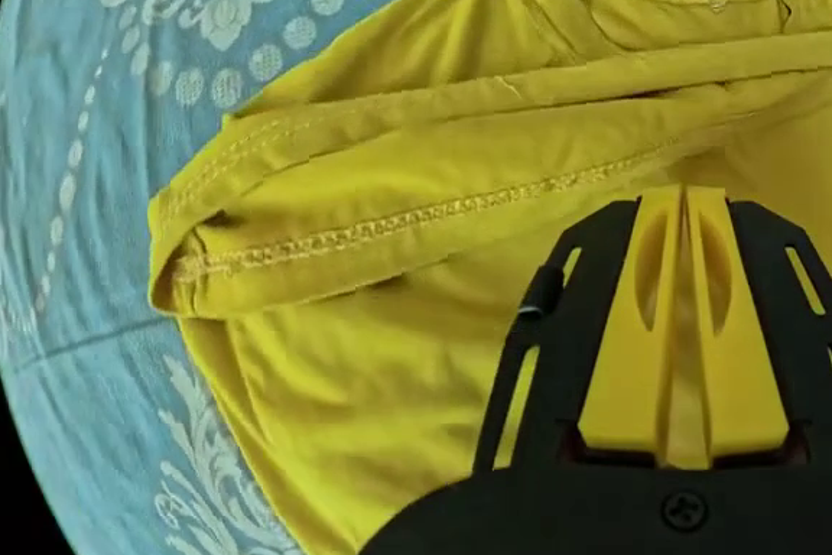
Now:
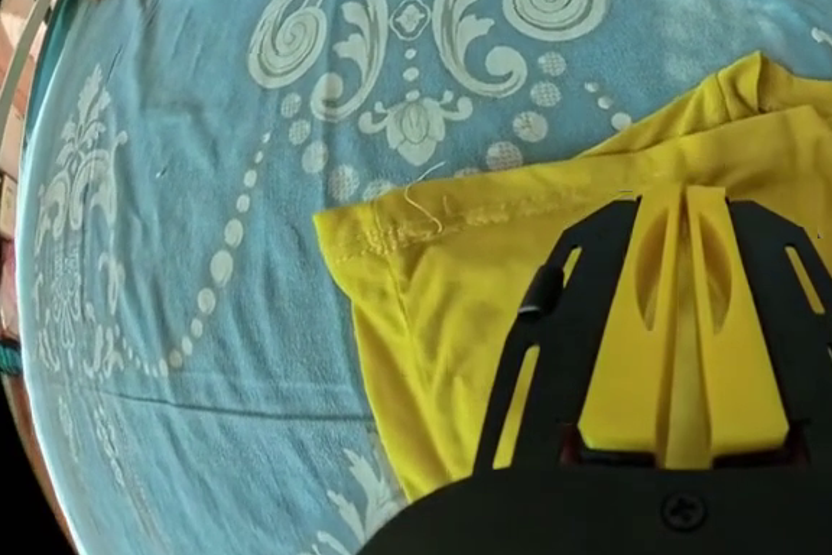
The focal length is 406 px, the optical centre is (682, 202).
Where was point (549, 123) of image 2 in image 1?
out of view
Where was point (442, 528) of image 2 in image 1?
on the gripper
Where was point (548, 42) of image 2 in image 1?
out of view
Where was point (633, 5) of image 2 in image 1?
out of view
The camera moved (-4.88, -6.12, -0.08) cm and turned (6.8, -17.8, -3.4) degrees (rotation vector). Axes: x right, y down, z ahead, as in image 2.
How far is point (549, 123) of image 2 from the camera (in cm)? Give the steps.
Match in image 1: out of view, so can't triangulate
Estimated depth: about 24.8 cm
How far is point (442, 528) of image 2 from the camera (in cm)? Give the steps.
Match in image 1: it moves with the camera, so can't triangulate
Estimated depth: about 4.1 cm
